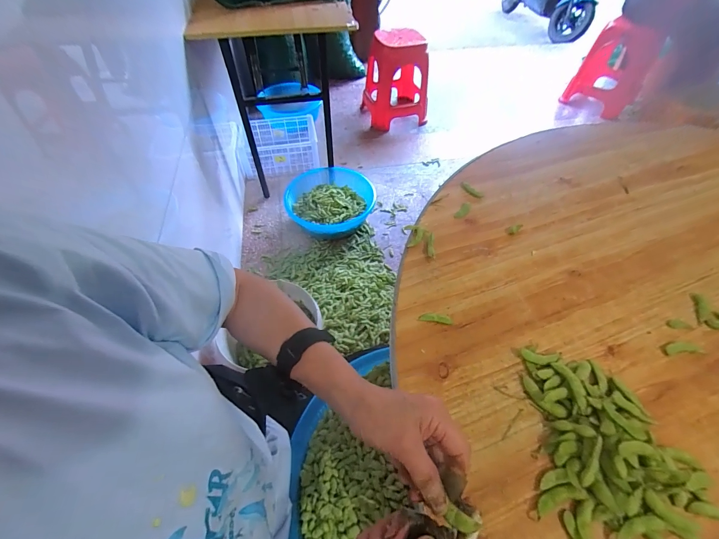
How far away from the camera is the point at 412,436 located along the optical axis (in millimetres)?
279

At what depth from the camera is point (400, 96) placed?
2296mm

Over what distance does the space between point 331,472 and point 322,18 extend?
1556 millimetres

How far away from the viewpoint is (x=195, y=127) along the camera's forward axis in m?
1.725

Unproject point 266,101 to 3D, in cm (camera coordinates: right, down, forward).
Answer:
(-39.7, -71.8, 139.6)

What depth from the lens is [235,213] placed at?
5.508 ft

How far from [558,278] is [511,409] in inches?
8.74

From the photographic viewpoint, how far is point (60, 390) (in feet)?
0.591

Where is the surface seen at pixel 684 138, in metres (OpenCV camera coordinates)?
(0.704, -0.284, 0.711)

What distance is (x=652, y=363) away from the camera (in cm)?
41.1

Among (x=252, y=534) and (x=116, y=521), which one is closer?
(x=116, y=521)

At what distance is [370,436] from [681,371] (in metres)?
0.405

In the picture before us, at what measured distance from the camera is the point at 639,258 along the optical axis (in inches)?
20.34

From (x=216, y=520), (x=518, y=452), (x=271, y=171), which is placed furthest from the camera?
(x=271, y=171)

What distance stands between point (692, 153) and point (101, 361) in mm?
1021

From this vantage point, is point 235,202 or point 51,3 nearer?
point 51,3

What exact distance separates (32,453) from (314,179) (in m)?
1.587

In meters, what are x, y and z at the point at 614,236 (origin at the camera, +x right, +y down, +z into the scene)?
(0.425, -0.055, 0.547)

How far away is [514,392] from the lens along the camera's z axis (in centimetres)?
39.1

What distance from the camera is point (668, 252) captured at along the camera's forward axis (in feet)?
1.725

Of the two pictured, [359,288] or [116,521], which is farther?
[359,288]

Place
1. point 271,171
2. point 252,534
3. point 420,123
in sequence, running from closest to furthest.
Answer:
1. point 252,534
2. point 271,171
3. point 420,123

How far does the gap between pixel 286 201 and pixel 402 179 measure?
27.23 inches
